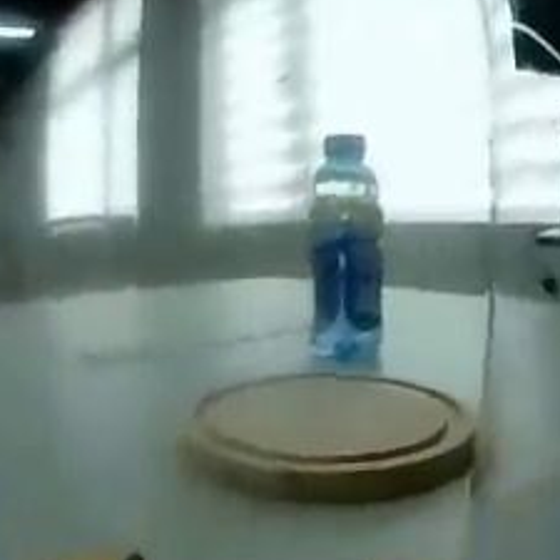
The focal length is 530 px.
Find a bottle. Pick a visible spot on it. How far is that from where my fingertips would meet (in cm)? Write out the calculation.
Where the fingertips would meet: pixel (260, 546), depth ≈ 12.4 cm
Bottle: pixel (347, 220), depth ≈ 47.6 cm
Forward = object depth - fingertip depth = 47.6 - 12.4 = 35.2 cm
Right of the fingertips ≈ 7.3 cm
Down from the fingertips ≈ -16.5 cm
Distance = √(forward² + right² + down²) = √(35.2² + 7.3² + (-16.5)²) = 39.6 cm
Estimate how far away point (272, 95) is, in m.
2.008
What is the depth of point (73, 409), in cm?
39.6
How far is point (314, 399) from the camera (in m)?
0.348
